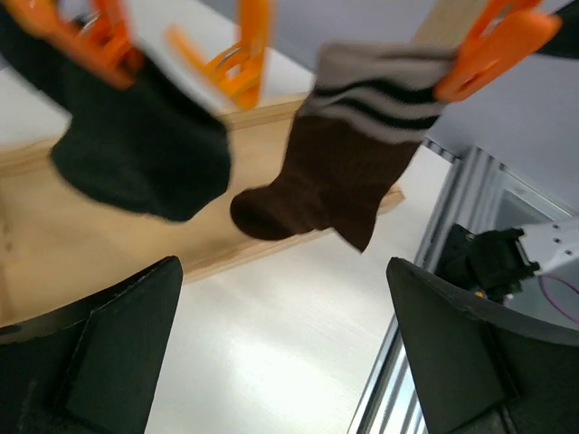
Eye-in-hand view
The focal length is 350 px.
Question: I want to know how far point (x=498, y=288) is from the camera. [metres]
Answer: 0.475 metres.

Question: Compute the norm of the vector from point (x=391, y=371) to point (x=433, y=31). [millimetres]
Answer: 443 millimetres.

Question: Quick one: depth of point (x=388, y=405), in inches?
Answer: 18.9 inches.

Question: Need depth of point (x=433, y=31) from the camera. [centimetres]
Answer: 39.3 centimetres.

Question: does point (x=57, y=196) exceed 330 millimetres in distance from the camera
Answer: Yes.

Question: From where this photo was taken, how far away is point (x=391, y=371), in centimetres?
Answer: 50.2 centimetres.

